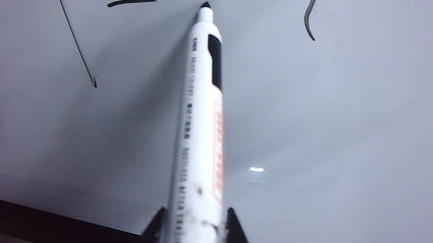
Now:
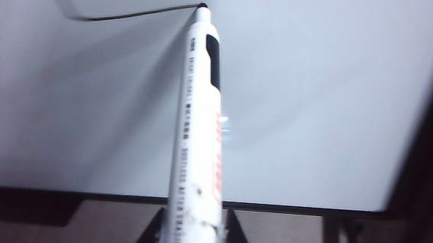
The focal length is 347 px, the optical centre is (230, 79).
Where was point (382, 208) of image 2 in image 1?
out of view
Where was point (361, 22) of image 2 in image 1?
out of view
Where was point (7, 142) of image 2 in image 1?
[105, 179]
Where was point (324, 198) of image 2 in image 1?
out of view
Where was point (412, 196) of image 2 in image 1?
out of view
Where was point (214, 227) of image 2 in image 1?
on the gripper
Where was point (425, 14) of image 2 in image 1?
out of view
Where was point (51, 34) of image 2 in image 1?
hidden
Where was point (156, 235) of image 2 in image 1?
on the gripper
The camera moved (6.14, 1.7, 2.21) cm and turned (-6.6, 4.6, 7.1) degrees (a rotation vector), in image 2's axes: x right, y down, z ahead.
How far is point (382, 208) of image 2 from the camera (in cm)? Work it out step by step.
Same point in image 1: out of view, so can't triangulate
Estimated depth ~ 31.9 cm
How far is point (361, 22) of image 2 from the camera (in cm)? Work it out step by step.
Same point in image 1: out of view, so can't triangulate
Estimated depth ~ 16.3 cm
